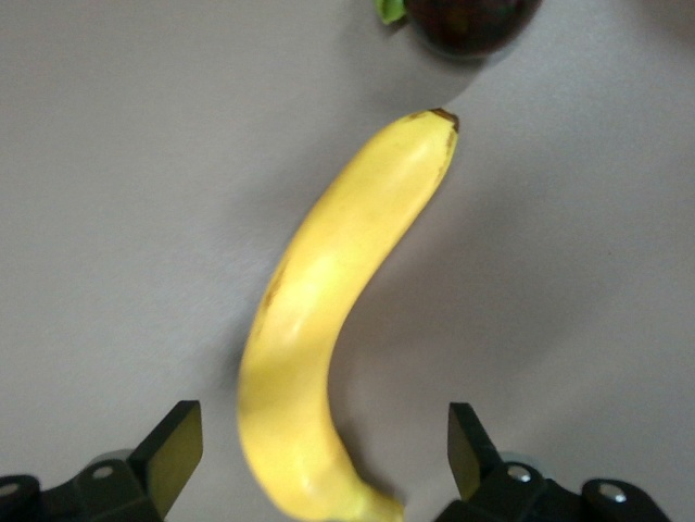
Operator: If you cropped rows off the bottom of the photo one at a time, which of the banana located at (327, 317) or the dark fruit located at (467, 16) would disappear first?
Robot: the banana
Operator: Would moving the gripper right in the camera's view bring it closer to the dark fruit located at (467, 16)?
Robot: yes
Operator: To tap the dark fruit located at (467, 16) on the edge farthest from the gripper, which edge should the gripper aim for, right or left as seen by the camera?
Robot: right
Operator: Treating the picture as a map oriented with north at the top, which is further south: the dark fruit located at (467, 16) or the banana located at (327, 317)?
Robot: the banana
